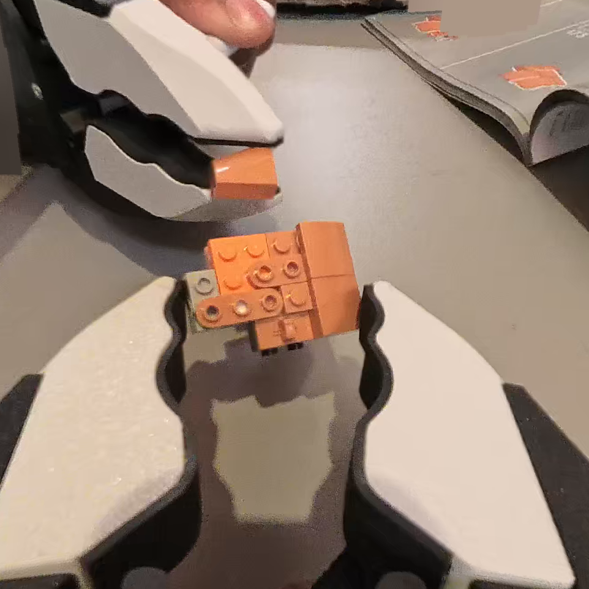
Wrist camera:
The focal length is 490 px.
Between pixel (495,90) and the small orange brick assembly at (280,281), the nearer to the camera turns out to be the small orange brick assembly at (280,281).
The orange slope brick at (245,173) appears at a camera distance of 12.8 cm.
Between the grey table at (420,173) and pixel (324,558), the lens is nearest to pixel (324,558).
The z-distance from the camera to pixel (528,521) is 6.9 cm.
The distance from the camera to pixel (327,284) is 13.6 cm.
